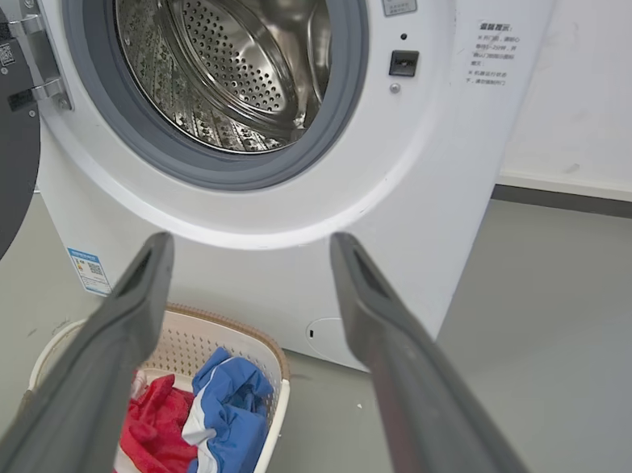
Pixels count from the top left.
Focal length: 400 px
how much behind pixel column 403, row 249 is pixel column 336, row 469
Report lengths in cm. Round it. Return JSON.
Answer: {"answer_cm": 9}
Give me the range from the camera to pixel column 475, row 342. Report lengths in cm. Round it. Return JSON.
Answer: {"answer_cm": 74}
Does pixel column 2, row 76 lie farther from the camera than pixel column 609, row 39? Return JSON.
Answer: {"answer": false}
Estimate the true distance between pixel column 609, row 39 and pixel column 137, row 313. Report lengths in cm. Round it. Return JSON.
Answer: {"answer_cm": 102}
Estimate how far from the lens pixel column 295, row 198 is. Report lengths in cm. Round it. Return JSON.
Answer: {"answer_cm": 48}
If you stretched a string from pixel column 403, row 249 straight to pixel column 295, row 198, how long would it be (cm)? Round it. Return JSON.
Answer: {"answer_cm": 13}
